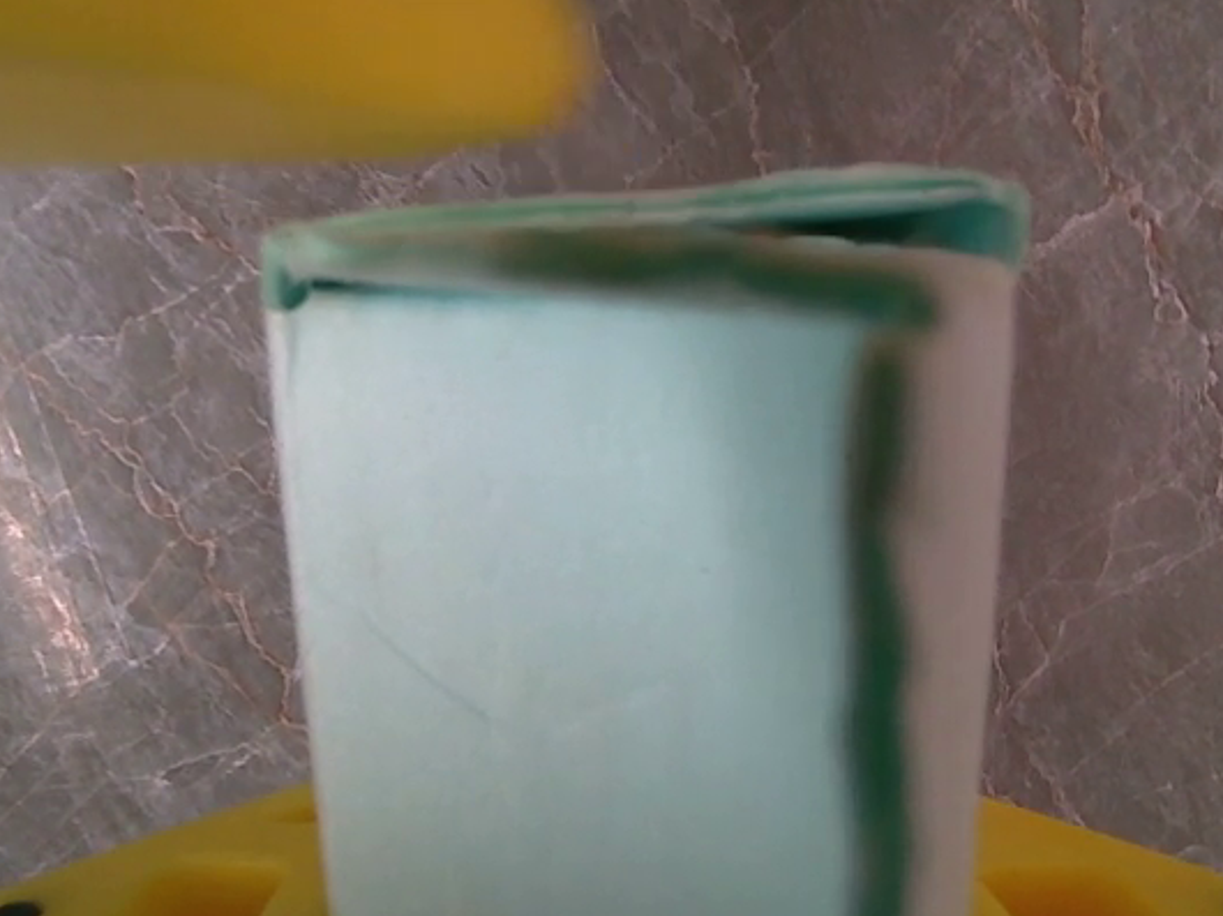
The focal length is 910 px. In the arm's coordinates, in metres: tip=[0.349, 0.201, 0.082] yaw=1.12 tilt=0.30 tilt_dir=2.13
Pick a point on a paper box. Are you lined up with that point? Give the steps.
Paper box: at (603, 661)
Spot straight below the gripper: (572, 593)
Offset right in the picture ≈ -0.008 m (measured in the arm's xy plane; from this camera angle, the point appears right of the landing spot)
Offset up in the picture ≈ 0.033 m (measured in the arm's xy plane; from this camera angle, the point appears below the landing spot)
Picture right, in the arm's axes = (cos(yaw), sin(yaw)) = (cos(1.12), sin(1.12)) = (0.436, 0.900)
Picture up, in the arm's axes = (-sin(yaw), cos(yaw)) = (-0.900, 0.436)
Move = offset right · picture right + offset up · picture up = -0.008 · (0.436, 0.900) + 0.033 · (-0.900, 0.436) = (-0.033, 0.007) m
New position = tip + move = (0.349, 0.201) + (-0.033, 0.007) = (0.316, 0.208) m
Distance to move = √((-0.033)² + 0.007²) = 0.034 m
Lined up (within 0.02 m)? 0.034 ≥ 0.02, so no
